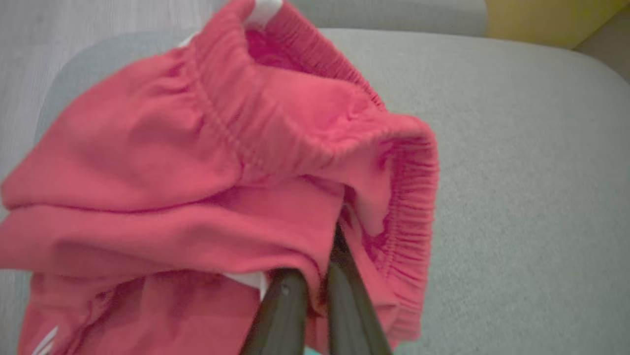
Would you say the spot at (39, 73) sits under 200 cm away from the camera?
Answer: yes
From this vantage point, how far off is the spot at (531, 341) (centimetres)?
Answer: Around 21 cm.
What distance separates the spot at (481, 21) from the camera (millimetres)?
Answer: Roughly 595 mm from the viewpoint.
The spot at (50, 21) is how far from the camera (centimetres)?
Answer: Estimated at 71 cm.
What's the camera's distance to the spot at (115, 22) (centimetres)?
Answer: Looks like 78 cm.
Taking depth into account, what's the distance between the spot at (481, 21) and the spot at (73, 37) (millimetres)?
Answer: approx 1139 mm
